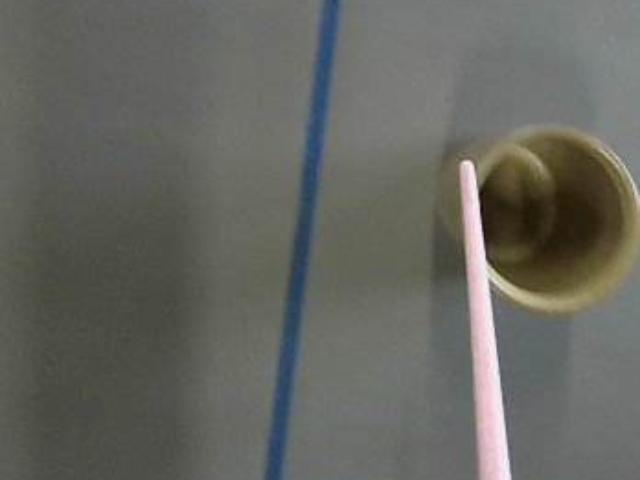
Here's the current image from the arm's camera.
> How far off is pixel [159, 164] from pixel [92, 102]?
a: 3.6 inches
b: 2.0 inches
b: 2.0 inches
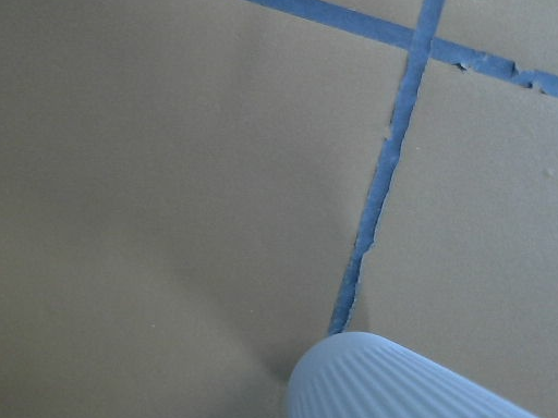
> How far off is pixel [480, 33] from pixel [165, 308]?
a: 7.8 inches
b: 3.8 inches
a: 7.8 inches
